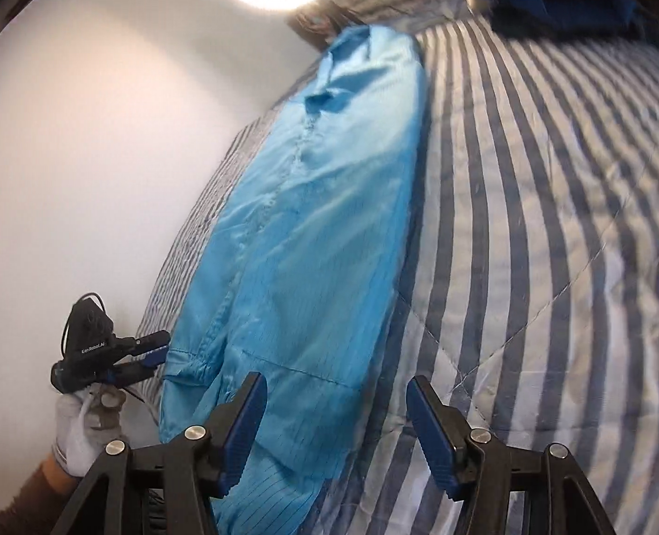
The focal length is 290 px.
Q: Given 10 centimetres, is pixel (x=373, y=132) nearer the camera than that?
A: No
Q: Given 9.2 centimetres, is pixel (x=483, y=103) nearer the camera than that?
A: No
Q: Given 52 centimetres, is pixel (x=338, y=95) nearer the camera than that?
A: Yes
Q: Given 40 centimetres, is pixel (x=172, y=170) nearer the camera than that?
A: No
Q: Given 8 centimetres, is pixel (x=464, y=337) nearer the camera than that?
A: No
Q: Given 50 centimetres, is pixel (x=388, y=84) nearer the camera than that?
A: Yes
